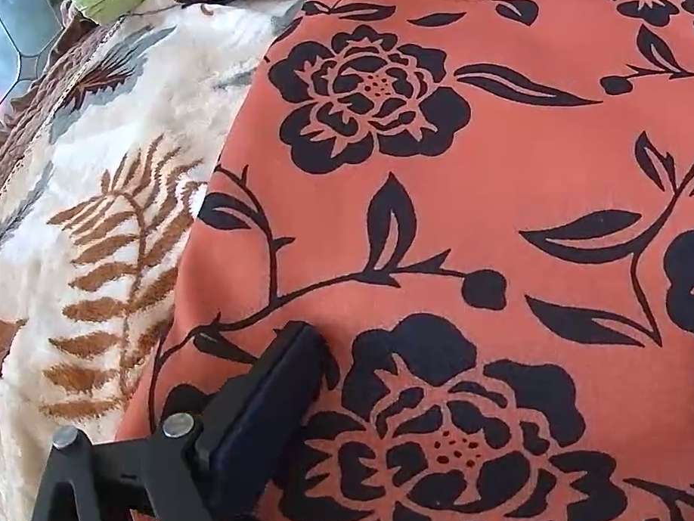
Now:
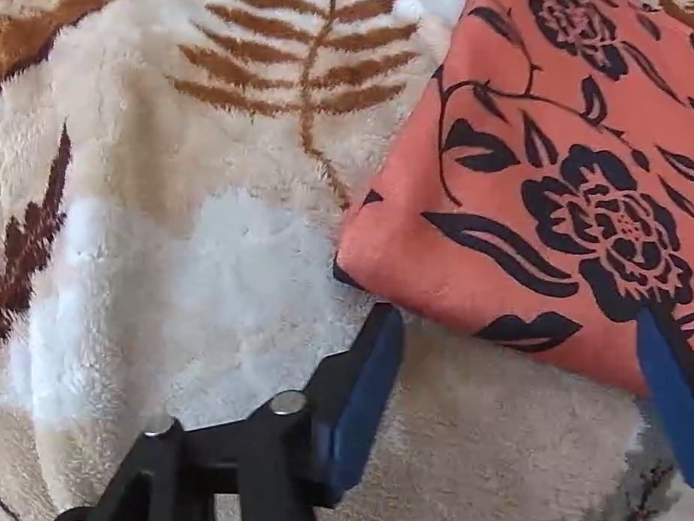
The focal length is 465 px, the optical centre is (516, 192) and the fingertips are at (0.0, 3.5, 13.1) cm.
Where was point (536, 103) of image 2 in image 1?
[289, 306]
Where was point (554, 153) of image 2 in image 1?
[333, 367]
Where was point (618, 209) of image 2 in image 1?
[439, 422]
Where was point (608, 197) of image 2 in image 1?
[421, 408]
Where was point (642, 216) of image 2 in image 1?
[489, 413]
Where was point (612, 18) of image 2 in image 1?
[444, 43]
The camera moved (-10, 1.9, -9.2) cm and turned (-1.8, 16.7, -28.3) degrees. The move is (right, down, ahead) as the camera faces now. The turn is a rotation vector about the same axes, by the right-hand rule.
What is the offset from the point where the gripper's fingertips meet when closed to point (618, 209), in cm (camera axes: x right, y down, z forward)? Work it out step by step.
In image 1: (439, 422)
Lens distortion: large, but it mostly cancels out here
Without the rotation = (439, 422) rotated by (1.8, -16.7, 28.3) degrees = (182, 327)
Parallax in x = 182 - 618 = -436 px
Pixels from centre = 182 - 516 = -334 px
Depth = (focal length * move right - pixels from centre * move ahead) / parallax = (465 * (-10) - (-334) * (-9.2)) / (-436) = (-4650 - 3072.8) / (-436) = -7722.8 / (-436) = 17.7 cm
Right of the camera = (x - centre x) * depth / focal length = (618 - 516) * 17.7 / 465 = 3.9 cm
Down from the camera = (y - centre y) * depth / focal length = (209 - 192) * 17.7 / 465 = 0.6 cm
Offset = (right, down, depth) - fingertips = (3.9, 0.6, 17.7) - (0.0, 3.5, 13.1) = (3.9, -2.9, 4.6) cm
Would the fingertips close on that exact spot? no
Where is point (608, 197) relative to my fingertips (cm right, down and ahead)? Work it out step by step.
In image 1: (421, 408)
Lens distortion: large, but it mostly cancels out here
Without the rotation = (421, 408) rotated by (1.8, -16.7, 28.3) degrees = (168, 305)
Parallax in x = 168 - 608 = -440 px
Pixels from centre = 168 - 516 = -348 px
Depth = (focal length * move right - pixels from centre * move ahead) / parallax = (465 * (-10) - (-348) * (-9.2)) / (-440) = (-4650 - 3201.6) / (-440) = -7851.6 / (-440) = 17.8 cm
Right of the camera = (x - centre x) * depth / focal length = (608 - 516) * 17.8 / 465 = 3.5 cm
Down from the camera = (y - centre y) * depth / focal length = (197 - 192) * 17.8 / 465 = 0.2 cm
Offset = (right, down, depth) - fingertips = (3.5, 0.2, 17.8) - (0.0, 3.5, 13.1) = (3.5, -3.3, 4.7) cm
Would the fingertips close on that exact spot? no
